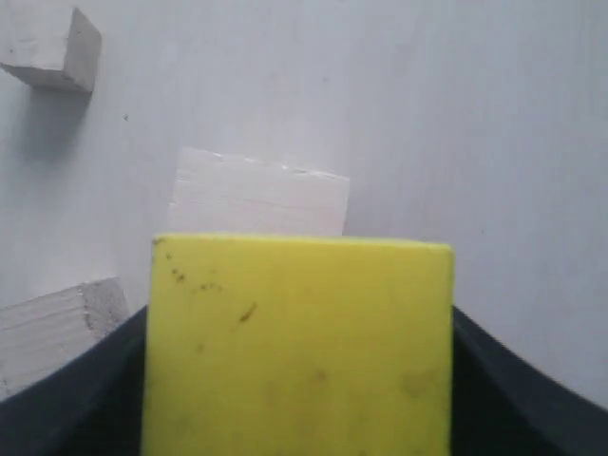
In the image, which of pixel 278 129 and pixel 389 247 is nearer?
pixel 389 247

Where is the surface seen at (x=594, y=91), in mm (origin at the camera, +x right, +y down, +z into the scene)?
(184, -73, 298)

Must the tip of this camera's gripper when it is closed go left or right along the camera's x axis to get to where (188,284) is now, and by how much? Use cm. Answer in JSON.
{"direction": "left", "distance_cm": 2.2}

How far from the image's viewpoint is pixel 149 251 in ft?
0.950

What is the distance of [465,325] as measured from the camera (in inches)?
3.71

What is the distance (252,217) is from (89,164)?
0.140 metres

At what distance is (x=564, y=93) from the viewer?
0.298 metres

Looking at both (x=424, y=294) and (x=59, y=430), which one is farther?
(x=424, y=294)

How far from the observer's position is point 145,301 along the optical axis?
287 millimetres

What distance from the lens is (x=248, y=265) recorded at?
0.273 ft

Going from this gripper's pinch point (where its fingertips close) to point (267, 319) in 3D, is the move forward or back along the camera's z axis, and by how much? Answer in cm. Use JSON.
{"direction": "back", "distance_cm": 3.8}

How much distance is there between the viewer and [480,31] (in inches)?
11.86

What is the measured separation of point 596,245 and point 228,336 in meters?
0.283

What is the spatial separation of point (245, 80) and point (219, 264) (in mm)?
235

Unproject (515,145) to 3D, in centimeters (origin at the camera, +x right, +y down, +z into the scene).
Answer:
(13.3, -3.8, 29.5)

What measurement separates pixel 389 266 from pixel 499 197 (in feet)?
0.767

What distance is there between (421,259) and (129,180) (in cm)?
24.6

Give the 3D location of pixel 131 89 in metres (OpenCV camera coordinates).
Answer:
(-0.108, -0.074, 0.298)

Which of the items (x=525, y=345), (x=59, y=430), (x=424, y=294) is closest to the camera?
(x=59, y=430)

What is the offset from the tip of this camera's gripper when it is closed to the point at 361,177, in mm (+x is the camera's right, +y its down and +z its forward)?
(36, -51, 174)

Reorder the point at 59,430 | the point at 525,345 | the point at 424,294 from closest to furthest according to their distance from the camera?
the point at 59,430 < the point at 424,294 < the point at 525,345

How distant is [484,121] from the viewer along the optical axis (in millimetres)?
296

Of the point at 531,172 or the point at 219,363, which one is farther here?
the point at 531,172

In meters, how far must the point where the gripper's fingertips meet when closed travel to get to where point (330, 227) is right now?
0.097

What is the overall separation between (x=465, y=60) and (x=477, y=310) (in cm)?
15.7

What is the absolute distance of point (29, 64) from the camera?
259mm

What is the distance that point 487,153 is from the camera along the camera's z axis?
11.59 inches
